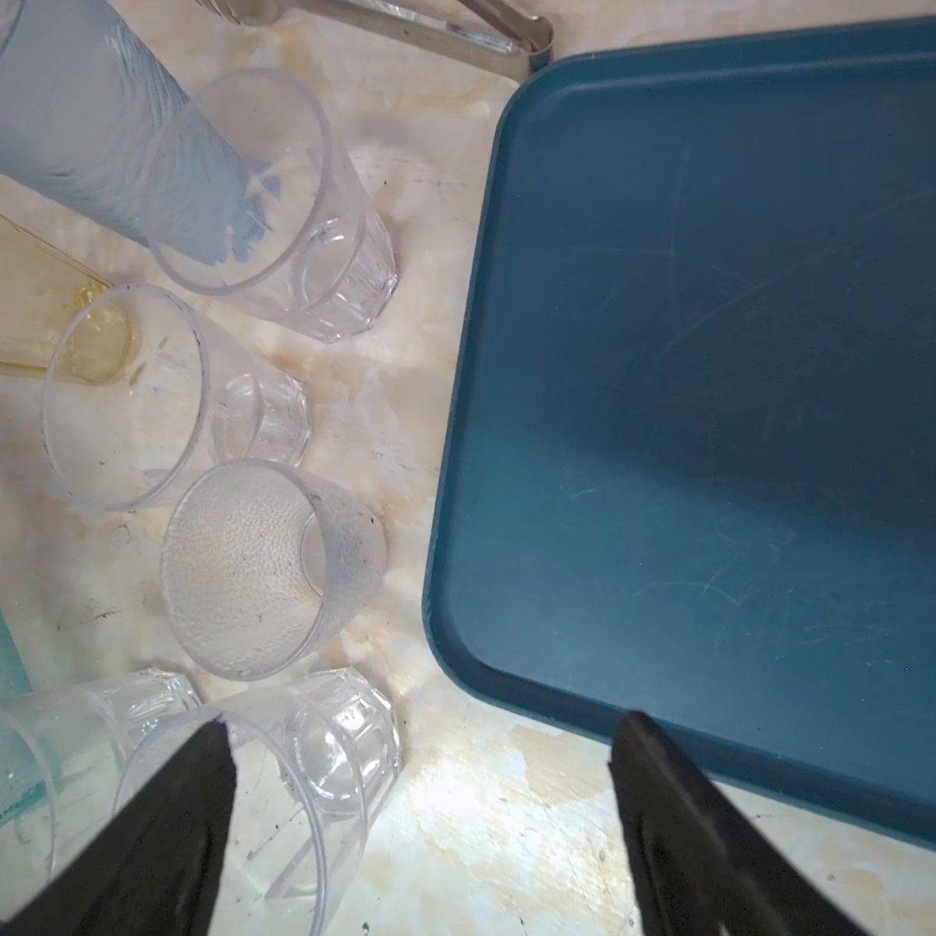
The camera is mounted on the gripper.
Query: Does the dark blue tray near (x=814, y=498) lie left or right of the jaws?
Result: right
Query: Depth reading at the dark blue tray?
Result: roughly 19.7 cm
